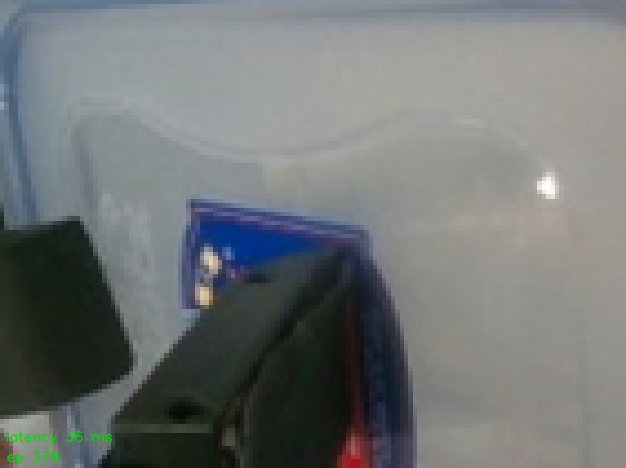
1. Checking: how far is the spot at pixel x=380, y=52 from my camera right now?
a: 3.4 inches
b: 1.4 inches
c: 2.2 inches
a
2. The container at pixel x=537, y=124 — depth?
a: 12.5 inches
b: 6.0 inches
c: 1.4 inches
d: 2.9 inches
d
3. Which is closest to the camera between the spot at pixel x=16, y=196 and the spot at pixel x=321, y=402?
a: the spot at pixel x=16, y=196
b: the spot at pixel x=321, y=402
b
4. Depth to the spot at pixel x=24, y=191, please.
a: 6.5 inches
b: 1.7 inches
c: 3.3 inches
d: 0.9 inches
a
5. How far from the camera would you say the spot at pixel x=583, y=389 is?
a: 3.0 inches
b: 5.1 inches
a
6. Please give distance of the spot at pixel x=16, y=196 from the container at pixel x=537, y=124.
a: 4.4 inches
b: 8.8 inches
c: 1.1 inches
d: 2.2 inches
a
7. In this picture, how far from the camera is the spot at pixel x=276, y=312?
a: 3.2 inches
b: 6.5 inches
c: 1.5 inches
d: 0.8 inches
a
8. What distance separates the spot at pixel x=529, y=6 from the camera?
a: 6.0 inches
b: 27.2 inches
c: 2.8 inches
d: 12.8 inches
c
